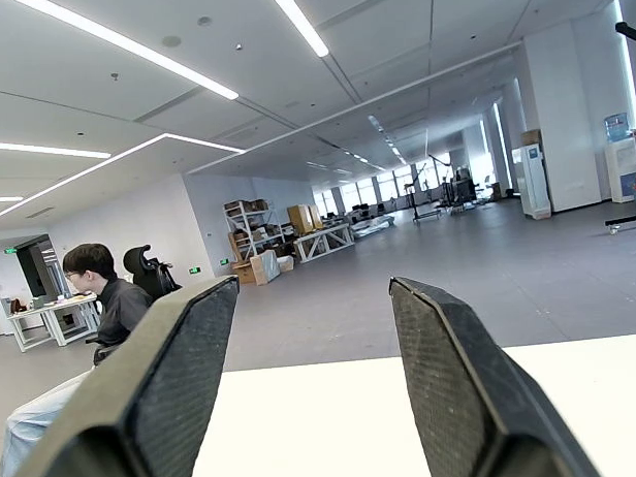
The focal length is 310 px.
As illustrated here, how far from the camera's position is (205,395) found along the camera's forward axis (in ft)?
0.255

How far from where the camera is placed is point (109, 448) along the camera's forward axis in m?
0.065

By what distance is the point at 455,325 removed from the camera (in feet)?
0.210

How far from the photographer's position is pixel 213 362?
7.9cm

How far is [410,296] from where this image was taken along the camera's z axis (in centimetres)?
8.2

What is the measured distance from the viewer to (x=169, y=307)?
0.070m

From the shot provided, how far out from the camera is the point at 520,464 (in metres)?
0.052
